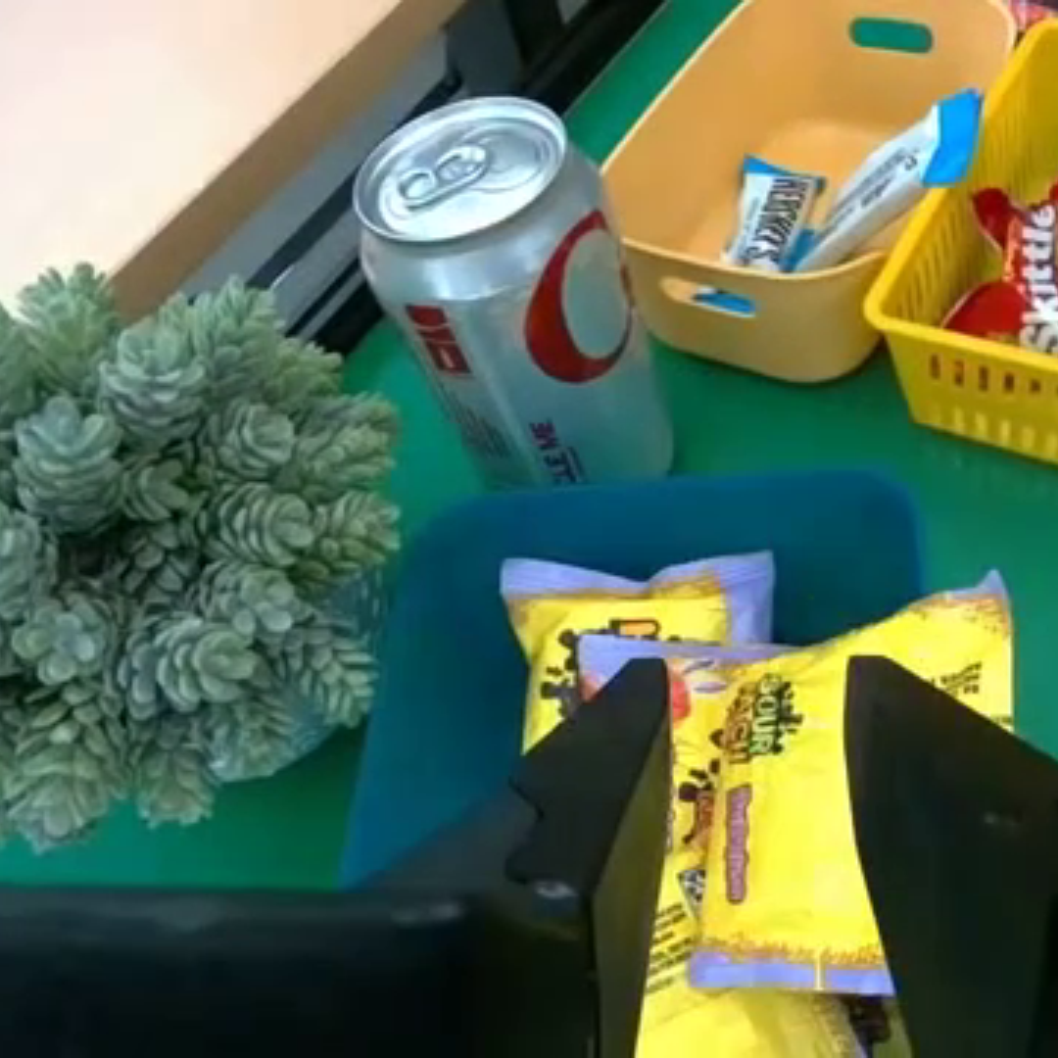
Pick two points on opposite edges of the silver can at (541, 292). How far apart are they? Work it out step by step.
Actual span ≈ 5.8 cm
Opposite edges: (402, 334), (622, 269)
Apparent span = √((622 − 402)² + (334 − 269)²) = 229 px
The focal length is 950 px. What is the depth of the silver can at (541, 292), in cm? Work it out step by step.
Distance from the camera = focal length × actual span ÷ apparent span = 950 × 5.8 ÷ 229 = 24.1 cm
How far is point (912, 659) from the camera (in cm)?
19.6
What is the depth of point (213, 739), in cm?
21.3
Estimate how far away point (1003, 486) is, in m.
0.291
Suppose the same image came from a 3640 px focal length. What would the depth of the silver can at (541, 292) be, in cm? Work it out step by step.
Distance from the camera = focal length × actual span ÷ apparent span = 3640 × 5.8 ÷ 229 = 92.2 cm
